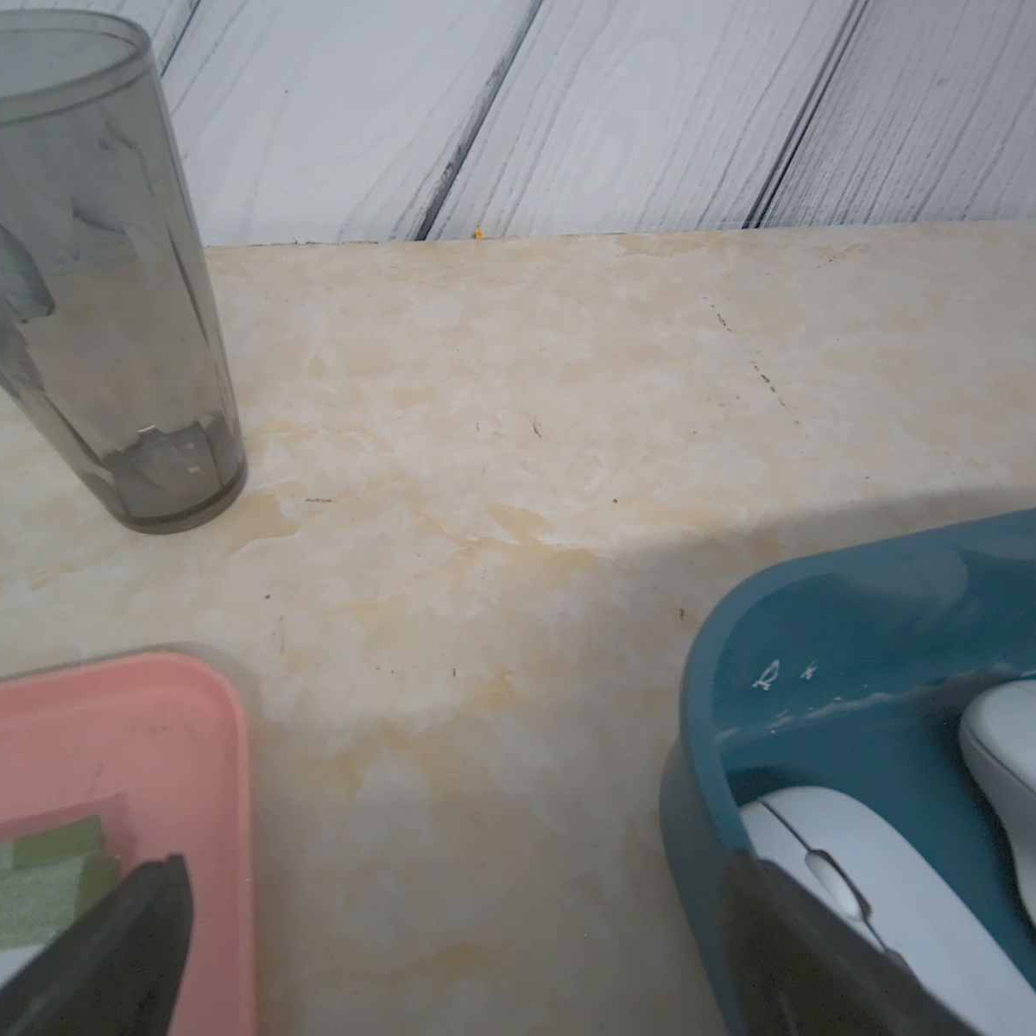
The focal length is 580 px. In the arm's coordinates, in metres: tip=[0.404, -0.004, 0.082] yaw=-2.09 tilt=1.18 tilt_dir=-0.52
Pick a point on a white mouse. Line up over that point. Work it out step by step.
White mouse: pixel (812, 829)
Going straight down, the gripper lands at: (433, 941)
Gap right in the image ≈ 0.094 m
Gap up in the image ≈ 0.019 m
Image right, in the arm's axes = (cos(yaw), sin(yaw)) = (cos(-2.09), sin(-2.09)) = (-0.496, -0.868)
Image up, in the arm's axes = (-sin(yaw), cos(yaw)) = (0.868, -0.496)
Move = gap right × image right + gap up × image up = 0.094 × (-0.496, -0.868) + 0.019 × (0.868, -0.496) = (-0.030, -0.091) m
New position = tip + move = (0.404, -0.004) + (-0.030, -0.091) = (0.374, -0.095) m
Length of the move = √((-0.030)² + (-0.091)²) = 0.096 m
Lined up already (within 0.02 m)? 0.096 ≥ 0.02, so no
